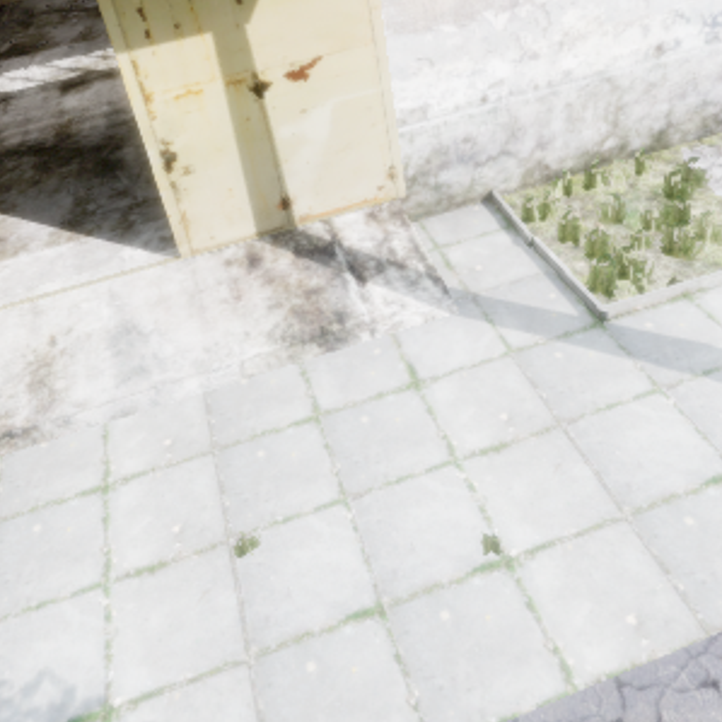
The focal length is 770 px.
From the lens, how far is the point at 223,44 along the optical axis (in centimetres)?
763

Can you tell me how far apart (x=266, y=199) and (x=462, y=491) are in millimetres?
4163

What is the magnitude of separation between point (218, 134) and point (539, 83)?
396 centimetres

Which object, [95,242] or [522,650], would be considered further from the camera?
[95,242]

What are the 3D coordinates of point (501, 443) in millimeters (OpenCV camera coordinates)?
(1229, 655, 7069)

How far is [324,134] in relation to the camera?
8.63 metres

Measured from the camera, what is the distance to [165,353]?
8.40 m

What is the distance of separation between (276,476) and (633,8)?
22.2 ft

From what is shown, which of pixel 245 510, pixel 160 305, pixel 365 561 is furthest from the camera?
pixel 160 305

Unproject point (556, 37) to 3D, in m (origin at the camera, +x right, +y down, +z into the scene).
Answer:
(2.35, -3.86, 8.66)

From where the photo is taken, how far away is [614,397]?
7246mm

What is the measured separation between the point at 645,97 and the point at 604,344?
392cm

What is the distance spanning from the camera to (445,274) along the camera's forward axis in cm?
891

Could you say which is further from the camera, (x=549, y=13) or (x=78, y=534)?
(x=549, y=13)

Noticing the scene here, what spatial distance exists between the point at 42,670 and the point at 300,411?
9.39 feet

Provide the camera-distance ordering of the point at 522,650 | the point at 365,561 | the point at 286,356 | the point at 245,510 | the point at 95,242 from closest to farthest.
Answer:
the point at 522,650
the point at 365,561
the point at 245,510
the point at 286,356
the point at 95,242

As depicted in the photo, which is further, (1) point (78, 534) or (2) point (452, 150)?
(2) point (452, 150)

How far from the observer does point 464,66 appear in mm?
8571

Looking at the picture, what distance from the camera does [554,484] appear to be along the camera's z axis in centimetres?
669

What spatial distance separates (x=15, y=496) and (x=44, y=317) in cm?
223

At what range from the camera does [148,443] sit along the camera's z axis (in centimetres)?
769

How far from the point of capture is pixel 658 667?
5.59m

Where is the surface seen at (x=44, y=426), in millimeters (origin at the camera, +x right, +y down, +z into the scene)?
(-3150, 581, 8008)
